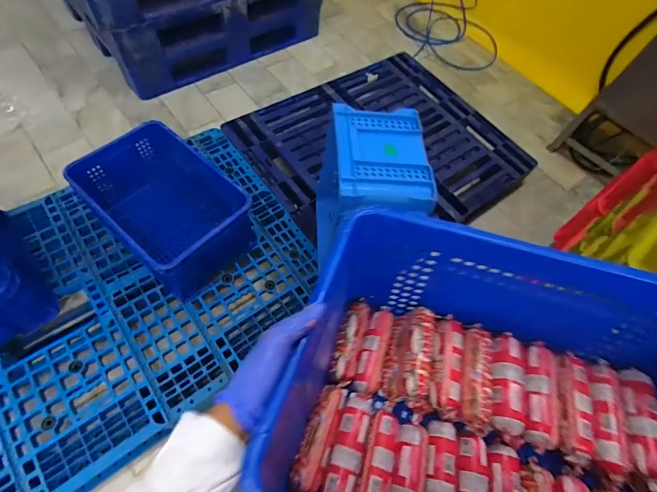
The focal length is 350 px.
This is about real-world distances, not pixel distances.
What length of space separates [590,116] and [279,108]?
155.5 centimetres

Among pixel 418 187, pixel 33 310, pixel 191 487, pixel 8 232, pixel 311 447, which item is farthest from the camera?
pixel 8 232

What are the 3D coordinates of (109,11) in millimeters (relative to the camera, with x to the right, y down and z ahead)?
(-870, -930, 1397)

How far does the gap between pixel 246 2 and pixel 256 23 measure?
12.1 cm

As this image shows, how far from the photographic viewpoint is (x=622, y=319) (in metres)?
0.464

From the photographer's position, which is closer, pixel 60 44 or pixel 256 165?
pixel 256 165

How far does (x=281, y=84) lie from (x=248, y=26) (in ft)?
1.003

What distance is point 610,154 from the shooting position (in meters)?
1.843

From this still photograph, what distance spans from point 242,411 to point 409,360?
27.9 centimetres

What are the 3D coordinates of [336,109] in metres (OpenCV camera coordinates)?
(0.022, -0.376, 0.972)

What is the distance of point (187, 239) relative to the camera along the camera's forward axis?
1284 millimetres

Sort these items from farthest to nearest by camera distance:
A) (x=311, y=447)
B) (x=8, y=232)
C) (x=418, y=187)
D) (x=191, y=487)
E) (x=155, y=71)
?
(x=155, y=71) → (x=8, y=232) → (x=418, y=187) → (x=311, y=447) → (x=191, y=487)

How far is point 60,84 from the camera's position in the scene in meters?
1.650

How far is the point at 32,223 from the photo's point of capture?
1.205 metres

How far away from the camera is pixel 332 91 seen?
5.775 feet

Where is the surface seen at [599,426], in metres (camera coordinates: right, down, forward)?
(0.355, 0.236, 0.460)

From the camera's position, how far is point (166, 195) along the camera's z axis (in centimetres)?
128.6

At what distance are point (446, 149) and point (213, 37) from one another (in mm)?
1259

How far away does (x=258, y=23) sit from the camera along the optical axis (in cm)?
182.0

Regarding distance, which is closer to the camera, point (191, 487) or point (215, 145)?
point (191, 487)

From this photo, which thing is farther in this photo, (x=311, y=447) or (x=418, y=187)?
(x=418, y=187)

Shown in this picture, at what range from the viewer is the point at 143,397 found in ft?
3.386

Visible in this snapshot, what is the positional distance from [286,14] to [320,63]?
30.4cm
